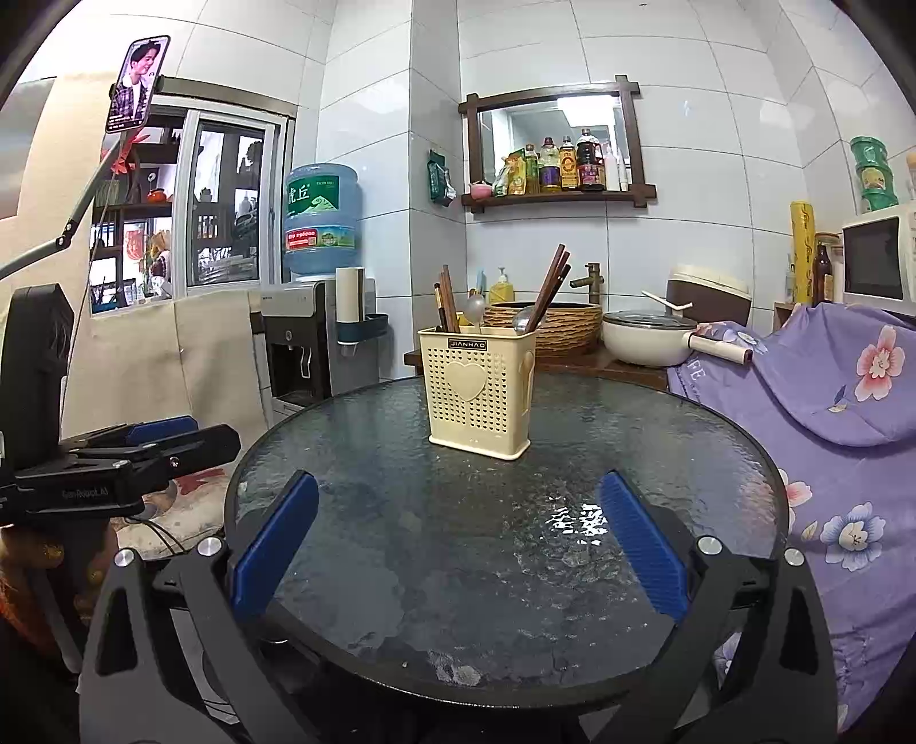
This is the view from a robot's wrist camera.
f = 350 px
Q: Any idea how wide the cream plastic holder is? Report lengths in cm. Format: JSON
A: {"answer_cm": 13.8}
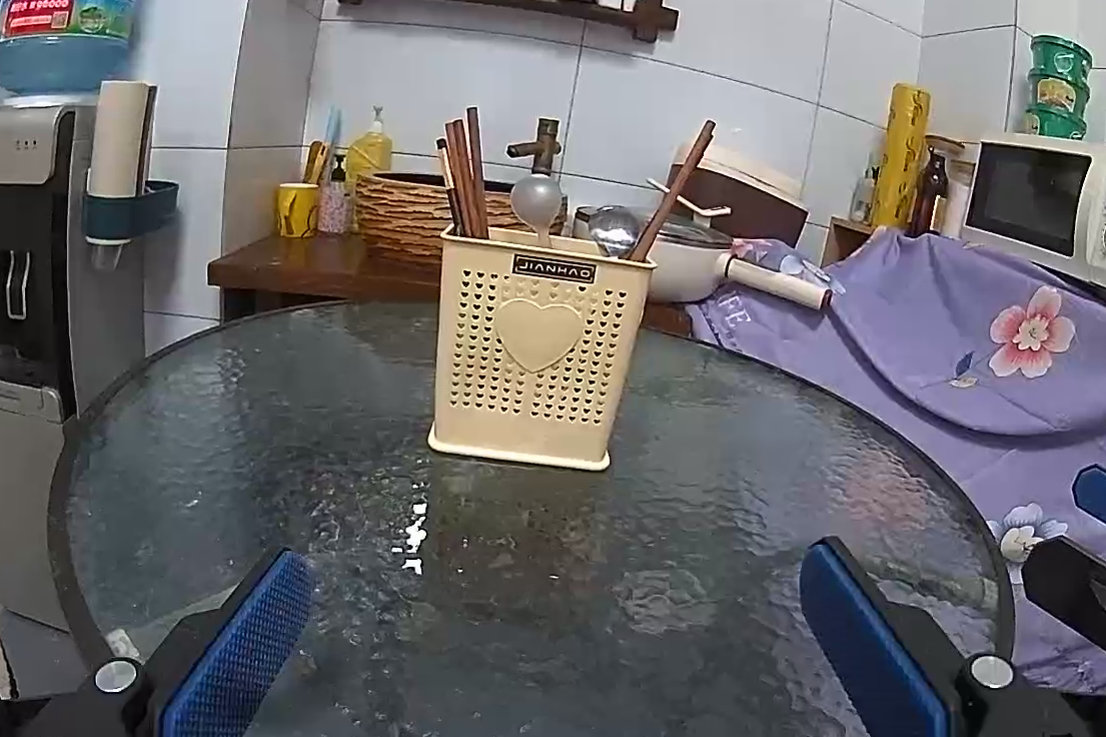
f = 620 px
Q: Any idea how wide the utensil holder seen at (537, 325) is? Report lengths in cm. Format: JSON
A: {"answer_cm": 13.1}
